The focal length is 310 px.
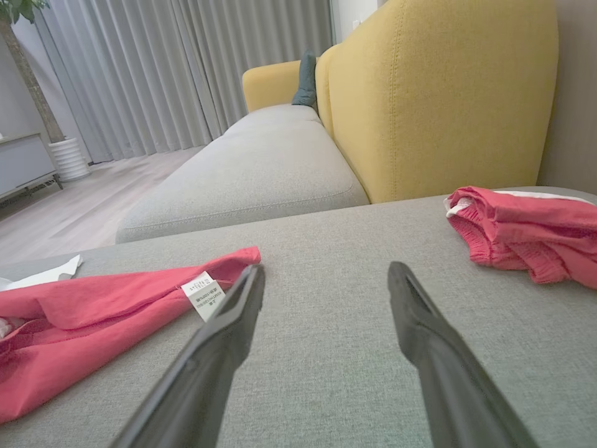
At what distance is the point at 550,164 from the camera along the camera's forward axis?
53.7 centimetres

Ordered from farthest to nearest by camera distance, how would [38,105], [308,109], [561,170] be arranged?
[38,105] > [308,109] > [561,170]

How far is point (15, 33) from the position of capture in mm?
2940

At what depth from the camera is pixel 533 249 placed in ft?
0.734

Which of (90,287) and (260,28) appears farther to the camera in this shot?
(260,28)

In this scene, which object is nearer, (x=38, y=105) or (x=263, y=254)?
(x=263, y=254)

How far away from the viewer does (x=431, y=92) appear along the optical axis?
1.629 feet

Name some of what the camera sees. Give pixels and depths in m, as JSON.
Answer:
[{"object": "label", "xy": [202, 294], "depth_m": 0.255}, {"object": "yellow backrest", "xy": [439, 93], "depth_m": 0.496}]

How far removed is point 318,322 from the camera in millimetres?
233

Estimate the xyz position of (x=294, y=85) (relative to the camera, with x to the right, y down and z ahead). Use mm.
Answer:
(-29, -1154, 2660)

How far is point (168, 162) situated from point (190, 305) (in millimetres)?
3295

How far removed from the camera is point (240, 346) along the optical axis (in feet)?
0.267

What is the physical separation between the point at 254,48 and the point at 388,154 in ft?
11.423

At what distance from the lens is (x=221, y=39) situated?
3.458m

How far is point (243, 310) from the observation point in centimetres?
8.5

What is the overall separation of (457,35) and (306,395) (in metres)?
0.538

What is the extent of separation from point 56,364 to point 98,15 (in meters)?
4.211

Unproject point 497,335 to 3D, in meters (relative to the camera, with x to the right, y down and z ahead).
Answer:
(0.137, 0.076, 0.195)
